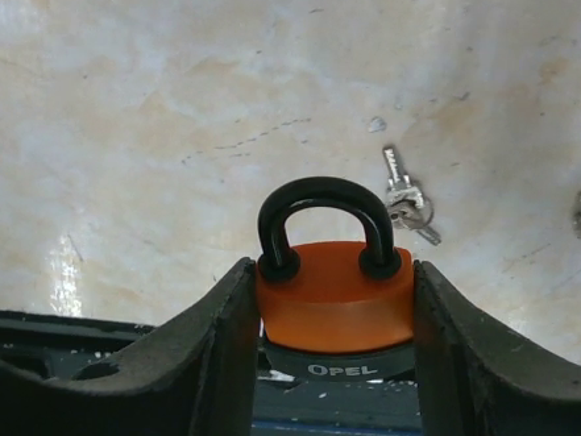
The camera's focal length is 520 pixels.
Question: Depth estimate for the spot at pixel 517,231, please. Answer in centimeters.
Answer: It's 29 cm away.

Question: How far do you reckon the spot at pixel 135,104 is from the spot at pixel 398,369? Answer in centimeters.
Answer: Around 17 cm.

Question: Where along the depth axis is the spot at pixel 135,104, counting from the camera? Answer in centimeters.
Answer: Depth: 24 cm.

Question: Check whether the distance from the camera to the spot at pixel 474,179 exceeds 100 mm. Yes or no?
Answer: Yes.

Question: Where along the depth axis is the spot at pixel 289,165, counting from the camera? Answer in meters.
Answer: About 0.26 m.

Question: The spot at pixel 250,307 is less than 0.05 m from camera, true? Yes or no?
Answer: No.

